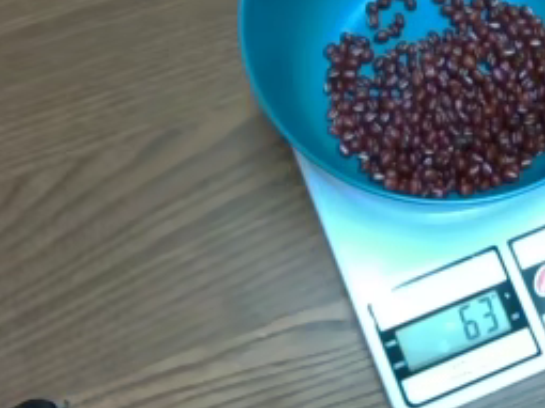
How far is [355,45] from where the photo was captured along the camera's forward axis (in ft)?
1.109

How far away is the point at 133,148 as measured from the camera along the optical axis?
1.297 ft

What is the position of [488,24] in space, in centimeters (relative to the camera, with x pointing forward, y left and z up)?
(32.6, -10.5, 8.8)

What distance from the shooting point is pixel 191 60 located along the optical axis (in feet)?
1.326

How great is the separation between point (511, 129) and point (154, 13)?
0.220 m

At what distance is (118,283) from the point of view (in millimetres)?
375

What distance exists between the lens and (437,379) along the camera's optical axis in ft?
1.035

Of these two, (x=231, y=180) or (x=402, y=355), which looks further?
(x=231, y=180)

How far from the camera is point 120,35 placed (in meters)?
0.417

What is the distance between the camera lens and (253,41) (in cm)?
29.0

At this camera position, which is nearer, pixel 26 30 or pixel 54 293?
pixel 54 293

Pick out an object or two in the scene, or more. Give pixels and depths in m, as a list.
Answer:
- display [460,330]: 0.317 m

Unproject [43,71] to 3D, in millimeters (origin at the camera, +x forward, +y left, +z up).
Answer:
(419, 124, 74)

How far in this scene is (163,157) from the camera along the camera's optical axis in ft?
1.282

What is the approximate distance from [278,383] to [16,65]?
23.4 cm

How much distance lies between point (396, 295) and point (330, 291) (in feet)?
0.129

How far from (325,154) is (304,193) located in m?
0.056

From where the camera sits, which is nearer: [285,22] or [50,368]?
[285,22]
